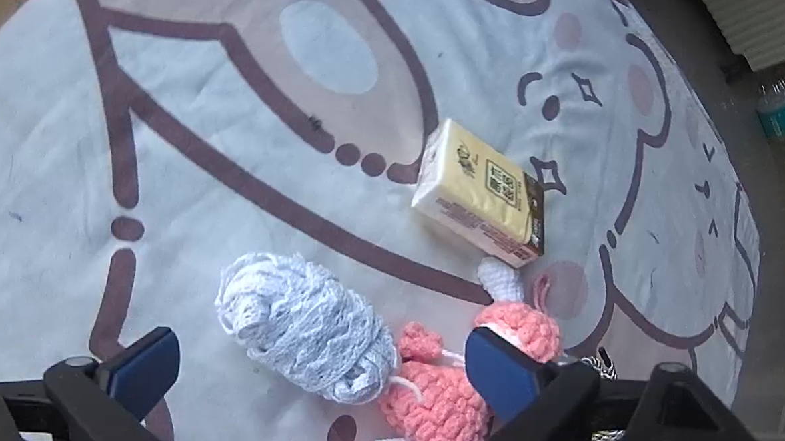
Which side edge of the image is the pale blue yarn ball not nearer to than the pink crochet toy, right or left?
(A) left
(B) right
B

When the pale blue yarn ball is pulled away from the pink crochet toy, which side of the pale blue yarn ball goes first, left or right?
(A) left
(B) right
A

